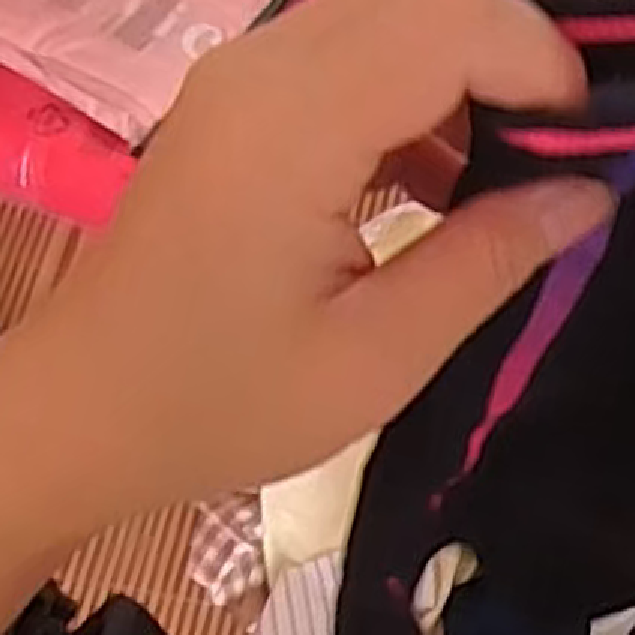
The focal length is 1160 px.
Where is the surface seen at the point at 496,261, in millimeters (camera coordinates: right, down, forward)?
(32, -10, 205)

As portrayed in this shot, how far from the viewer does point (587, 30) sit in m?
0.183

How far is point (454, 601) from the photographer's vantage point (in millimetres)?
681

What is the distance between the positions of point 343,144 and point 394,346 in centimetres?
3.8

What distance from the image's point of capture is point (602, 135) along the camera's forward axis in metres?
0.184

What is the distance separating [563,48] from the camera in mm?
180

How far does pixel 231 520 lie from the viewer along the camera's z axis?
787 mm

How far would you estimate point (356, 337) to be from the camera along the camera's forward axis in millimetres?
195

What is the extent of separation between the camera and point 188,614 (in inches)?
31.82

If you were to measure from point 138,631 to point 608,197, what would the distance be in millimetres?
147

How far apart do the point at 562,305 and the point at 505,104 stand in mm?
76

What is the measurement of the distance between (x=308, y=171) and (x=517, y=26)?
4.0 cm

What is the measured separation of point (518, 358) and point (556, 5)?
4.04 inches

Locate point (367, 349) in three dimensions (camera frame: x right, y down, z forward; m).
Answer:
(0.009, 0.005, 0.197)

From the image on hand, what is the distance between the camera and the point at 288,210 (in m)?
0.183

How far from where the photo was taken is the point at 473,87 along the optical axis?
175 millimetres

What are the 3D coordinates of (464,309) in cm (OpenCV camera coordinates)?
(2.6, -0.1, 20.5)
